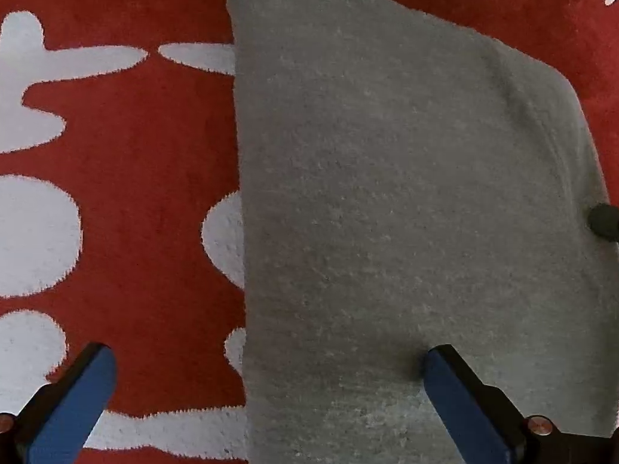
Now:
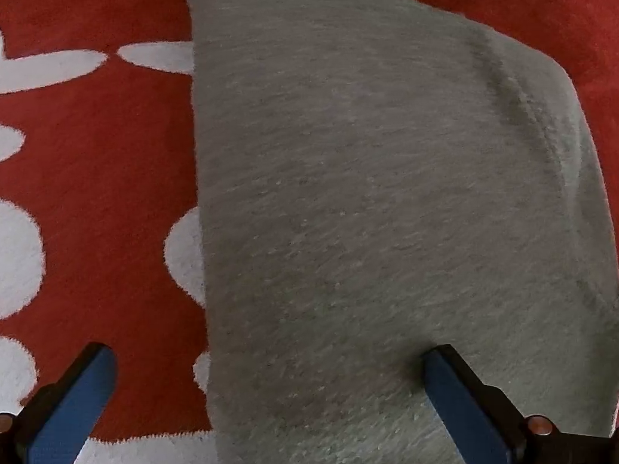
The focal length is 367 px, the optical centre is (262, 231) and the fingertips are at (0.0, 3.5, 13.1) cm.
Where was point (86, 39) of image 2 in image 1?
[128, 36]
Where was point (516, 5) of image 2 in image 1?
[524, 21]
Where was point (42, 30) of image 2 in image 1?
[84, 25]
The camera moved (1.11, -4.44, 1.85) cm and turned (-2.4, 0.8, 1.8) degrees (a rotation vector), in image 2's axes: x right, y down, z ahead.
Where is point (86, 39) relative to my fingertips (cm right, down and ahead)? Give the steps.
Match in image 1: (128, 36)
Lens distortion: too large to triangulate
Depth ≈ 14.3 cm
Right of the camera ≈ -8.4 cm
Down from the camera ≈ -9.2 cm
From the fingertips = (right, down, depth) - fingertips = (-8.4, -9.2, 14.3) - (0.0, 3.5, 13.1) = (-8.4, -12.7, 1.2) cm
Would the fingertips close on that exact spot? no
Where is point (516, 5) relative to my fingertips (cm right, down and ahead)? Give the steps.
Match in image 1: (524, 21)
Lens distortion: too large to triangulate
Depth ≈ 14.0 cm
Right of the camera ≈ 14.4 cm
Down from the camera ≈ -12.8 cm
From the fingertips = (right, down, depth) - fingertips = (14.4, -12.8, 14.0) - (0.0, 3.5, 13.1) = (14.4, -16.3, 0.9) cm
Would the fingertips close on that exact spot? no
